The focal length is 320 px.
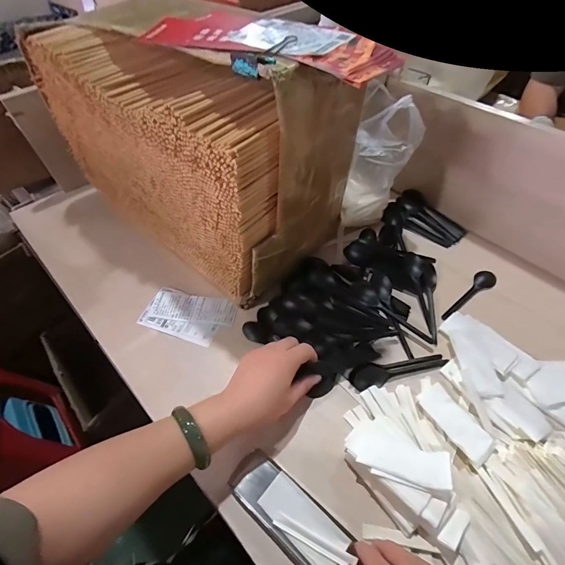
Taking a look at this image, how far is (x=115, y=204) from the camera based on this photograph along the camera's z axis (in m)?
0.60

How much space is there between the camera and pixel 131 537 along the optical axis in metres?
0.82

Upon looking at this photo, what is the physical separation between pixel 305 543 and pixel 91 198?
0.69 meters

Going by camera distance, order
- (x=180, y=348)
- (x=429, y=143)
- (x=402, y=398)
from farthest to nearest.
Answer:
(x=429, y=143)
(x=180, y=348)
(x=402, y=398)

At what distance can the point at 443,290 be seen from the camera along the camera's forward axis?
53.6cm

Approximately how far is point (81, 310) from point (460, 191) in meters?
0.69

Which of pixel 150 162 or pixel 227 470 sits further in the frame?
pixel 150 162

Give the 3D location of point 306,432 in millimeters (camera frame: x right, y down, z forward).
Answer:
(31, 192, 414)

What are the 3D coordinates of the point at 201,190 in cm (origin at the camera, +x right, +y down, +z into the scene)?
(-9.9, -11.3, 39.7)

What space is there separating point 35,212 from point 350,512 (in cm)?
78.2

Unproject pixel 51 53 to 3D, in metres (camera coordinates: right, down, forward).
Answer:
(-0.332, -0.328, 0.463)

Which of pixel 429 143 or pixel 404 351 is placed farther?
pixel 429 143

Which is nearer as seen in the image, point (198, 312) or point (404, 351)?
point (404, 351)

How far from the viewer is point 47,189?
714 millimetres

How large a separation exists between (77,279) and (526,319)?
737mm

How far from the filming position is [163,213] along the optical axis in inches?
20.20

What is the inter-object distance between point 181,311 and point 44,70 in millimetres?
456

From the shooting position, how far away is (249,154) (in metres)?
0.34

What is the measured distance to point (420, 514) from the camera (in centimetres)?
33.2

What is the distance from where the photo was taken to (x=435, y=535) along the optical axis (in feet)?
1.09

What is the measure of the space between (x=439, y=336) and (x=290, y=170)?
33.0 centimetres

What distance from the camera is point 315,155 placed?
0.41m

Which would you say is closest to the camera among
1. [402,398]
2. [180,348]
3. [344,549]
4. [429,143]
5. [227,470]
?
[344,549]
